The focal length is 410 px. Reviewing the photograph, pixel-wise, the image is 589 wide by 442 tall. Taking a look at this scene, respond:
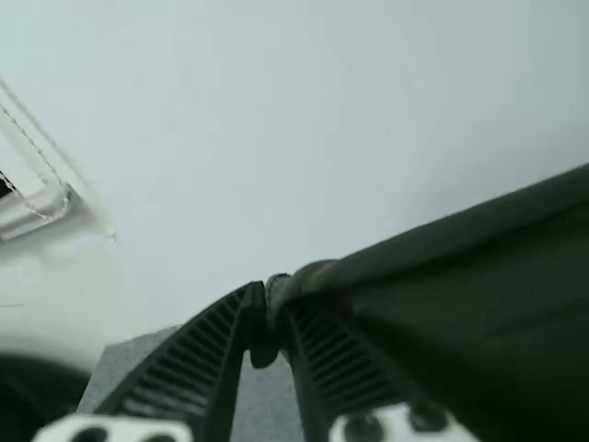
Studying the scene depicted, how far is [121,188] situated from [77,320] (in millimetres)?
264

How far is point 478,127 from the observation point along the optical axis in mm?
452

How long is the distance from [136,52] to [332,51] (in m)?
0.193

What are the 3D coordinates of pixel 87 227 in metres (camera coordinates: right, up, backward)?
(-0.263, -0.008, -0.534)

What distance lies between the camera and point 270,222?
1.720 feet

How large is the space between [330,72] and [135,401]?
1.287 feet

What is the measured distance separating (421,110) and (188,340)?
0.405 m

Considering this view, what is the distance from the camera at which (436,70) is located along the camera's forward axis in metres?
0.420

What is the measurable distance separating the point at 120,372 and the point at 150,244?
0.207 m

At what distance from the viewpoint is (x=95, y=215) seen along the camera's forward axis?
20.58 inches

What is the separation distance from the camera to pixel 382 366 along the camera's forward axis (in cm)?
9.2

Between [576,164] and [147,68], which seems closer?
[147,68]

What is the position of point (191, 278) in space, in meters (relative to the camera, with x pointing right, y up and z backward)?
(-0.142, -0.079, -0.580)

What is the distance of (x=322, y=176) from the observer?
48.7cm

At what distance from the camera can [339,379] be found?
0.298 feet

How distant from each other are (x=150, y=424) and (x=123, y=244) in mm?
514

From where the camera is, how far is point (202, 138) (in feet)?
1.513

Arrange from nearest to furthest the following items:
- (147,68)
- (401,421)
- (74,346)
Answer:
1. (401,421)
2. (147,68)
3. (74,346)

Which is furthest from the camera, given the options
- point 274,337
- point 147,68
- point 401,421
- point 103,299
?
point 103,299

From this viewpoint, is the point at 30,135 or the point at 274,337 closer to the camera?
the point at 274,337

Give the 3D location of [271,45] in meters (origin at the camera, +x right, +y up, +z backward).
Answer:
(-0.022, 0.173, -0.408)

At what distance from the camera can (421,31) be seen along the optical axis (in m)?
0.402

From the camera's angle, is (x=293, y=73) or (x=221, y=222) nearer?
(x=293, y=73)
